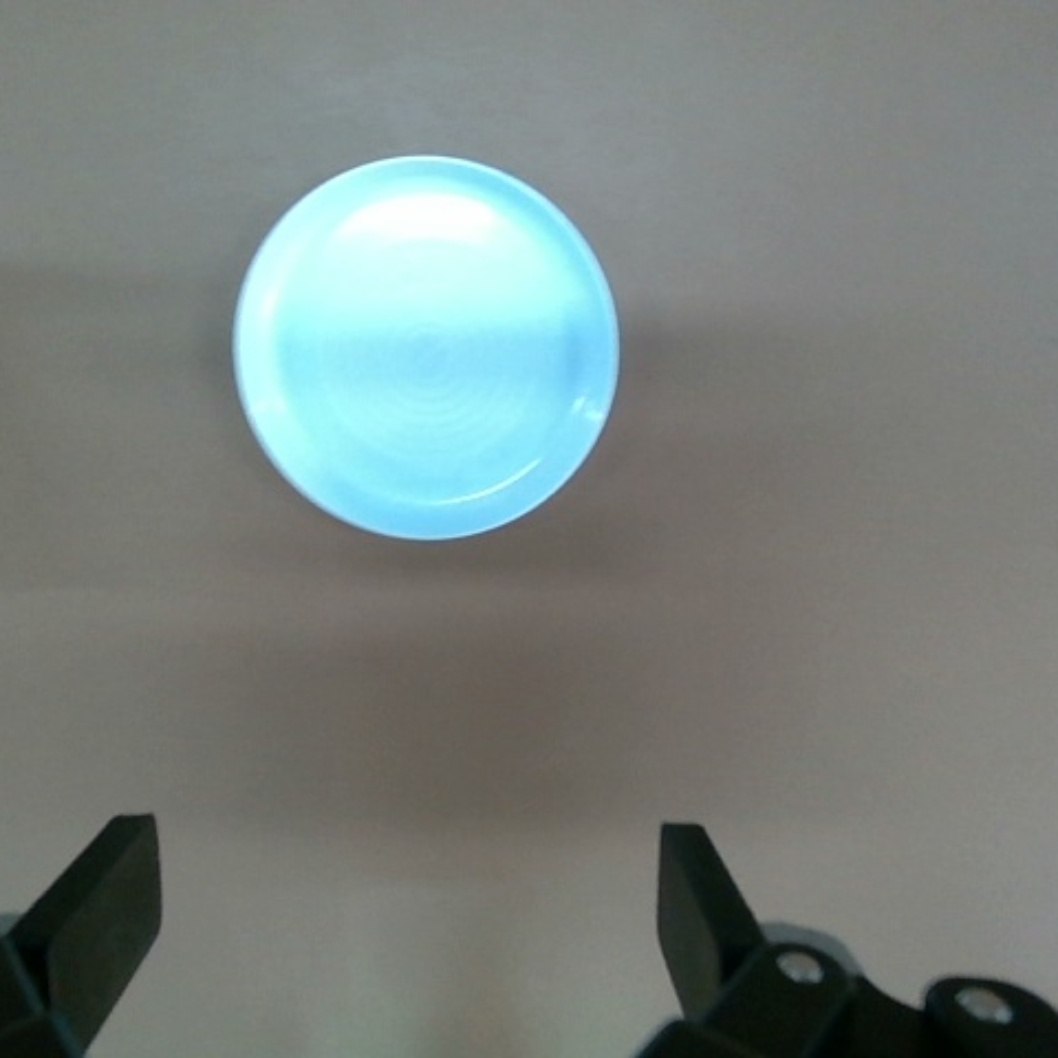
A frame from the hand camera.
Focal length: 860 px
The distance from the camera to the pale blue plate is 43.1 centimetres.
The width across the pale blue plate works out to 18.9 centimetres.
